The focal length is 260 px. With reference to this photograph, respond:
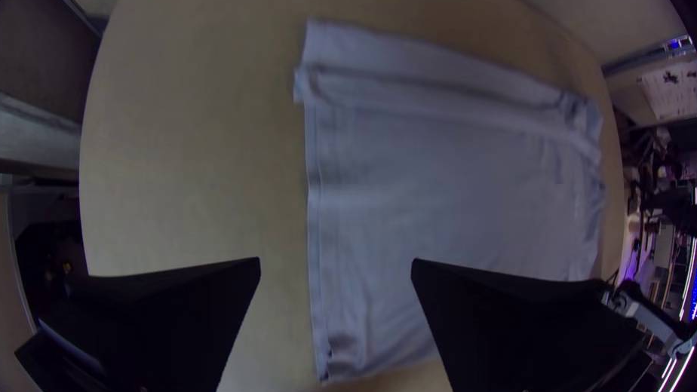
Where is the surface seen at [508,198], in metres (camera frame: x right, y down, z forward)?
(0.218, 0.003, 0.309)

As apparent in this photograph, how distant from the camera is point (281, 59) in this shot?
0.800 feet

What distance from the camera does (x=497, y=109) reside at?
30.5 cm

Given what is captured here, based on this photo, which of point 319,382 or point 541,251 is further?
point 541,251

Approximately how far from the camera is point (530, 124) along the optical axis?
12.74 inches

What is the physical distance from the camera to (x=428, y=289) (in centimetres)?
9.2

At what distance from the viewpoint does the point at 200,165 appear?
0.224m

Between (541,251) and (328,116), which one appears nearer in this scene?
(328,116)

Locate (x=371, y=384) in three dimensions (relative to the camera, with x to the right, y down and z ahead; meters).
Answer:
(0.031, 0.230, 0.256)

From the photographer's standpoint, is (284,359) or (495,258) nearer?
(284,359)

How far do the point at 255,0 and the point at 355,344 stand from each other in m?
0.420

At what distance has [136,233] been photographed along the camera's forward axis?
20.4 centimetres

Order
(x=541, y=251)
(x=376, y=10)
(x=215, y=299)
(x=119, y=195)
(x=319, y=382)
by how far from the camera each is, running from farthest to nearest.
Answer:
(x=541, y=251) > (x=376, y=10) > (x=319, y=382) > (x=119, y=195) > (x=215, y=299)

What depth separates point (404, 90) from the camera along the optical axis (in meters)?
0.270

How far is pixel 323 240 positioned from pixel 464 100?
0.781 feet

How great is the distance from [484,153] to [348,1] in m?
0.263

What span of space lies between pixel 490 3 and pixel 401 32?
269 millimetres

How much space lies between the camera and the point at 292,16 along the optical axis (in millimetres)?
247

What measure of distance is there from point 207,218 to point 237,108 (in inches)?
4.47

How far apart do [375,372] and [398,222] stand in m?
0.183

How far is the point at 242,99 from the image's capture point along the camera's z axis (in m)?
0.234

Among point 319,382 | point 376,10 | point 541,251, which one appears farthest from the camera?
point 541,251

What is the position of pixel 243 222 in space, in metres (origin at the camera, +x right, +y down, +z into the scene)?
(-0.099, 0.025, 0.232)
